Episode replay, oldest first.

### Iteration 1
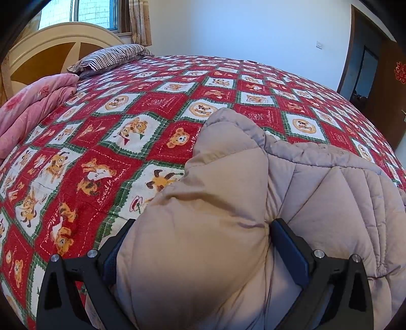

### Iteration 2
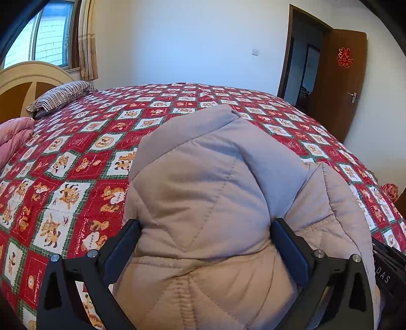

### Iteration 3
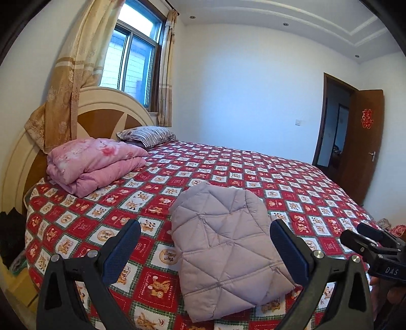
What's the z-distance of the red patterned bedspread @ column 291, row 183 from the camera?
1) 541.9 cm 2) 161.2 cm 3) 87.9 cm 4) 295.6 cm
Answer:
3)
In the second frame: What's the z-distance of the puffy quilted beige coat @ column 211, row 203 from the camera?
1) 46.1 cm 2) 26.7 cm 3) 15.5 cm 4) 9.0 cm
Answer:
4)
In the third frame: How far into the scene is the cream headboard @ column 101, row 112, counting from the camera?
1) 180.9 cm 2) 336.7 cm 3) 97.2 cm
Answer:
3)
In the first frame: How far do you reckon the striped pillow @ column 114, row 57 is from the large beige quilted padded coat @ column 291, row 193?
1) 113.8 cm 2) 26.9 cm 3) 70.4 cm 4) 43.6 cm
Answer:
1)
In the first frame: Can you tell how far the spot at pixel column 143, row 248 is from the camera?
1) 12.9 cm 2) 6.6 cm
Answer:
2)
